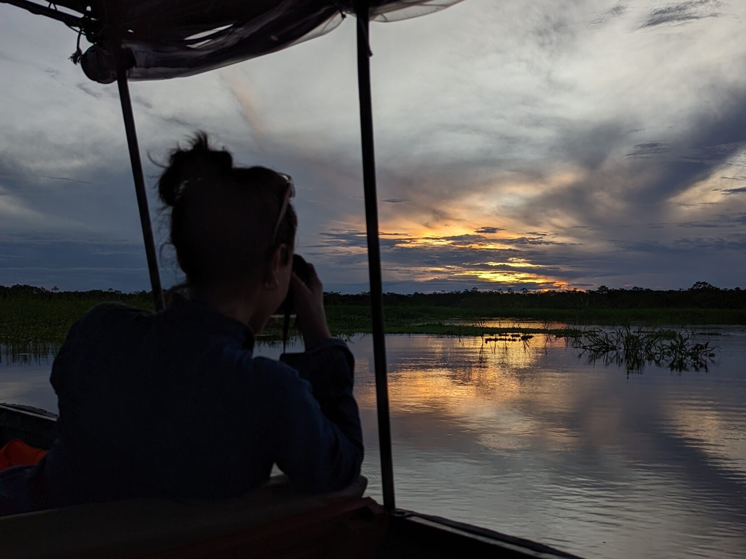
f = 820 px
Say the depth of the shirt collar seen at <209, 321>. 124.0cm
